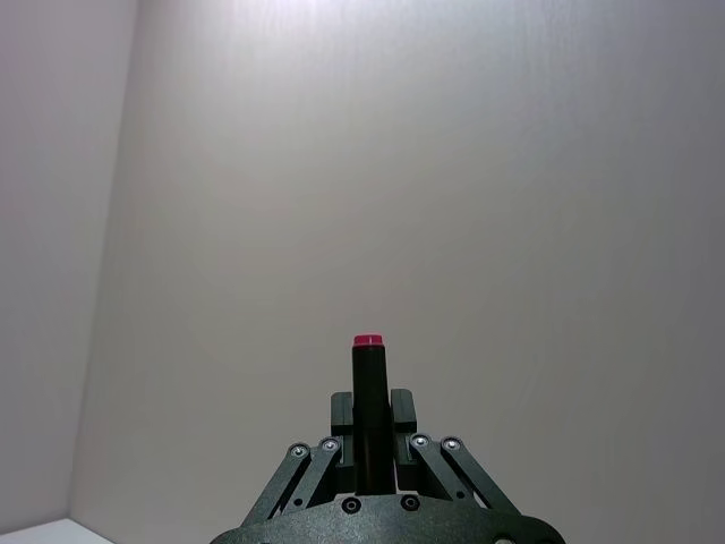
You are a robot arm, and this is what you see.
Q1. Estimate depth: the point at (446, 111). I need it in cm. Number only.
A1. 43.6

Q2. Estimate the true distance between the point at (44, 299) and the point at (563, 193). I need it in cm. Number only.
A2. 67.9

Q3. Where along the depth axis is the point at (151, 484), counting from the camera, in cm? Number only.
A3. 61.6

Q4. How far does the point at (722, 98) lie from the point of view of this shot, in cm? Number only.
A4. 31.4

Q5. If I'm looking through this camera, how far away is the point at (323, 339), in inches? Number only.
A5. 19.2

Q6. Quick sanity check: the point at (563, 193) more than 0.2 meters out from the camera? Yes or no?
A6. Yes

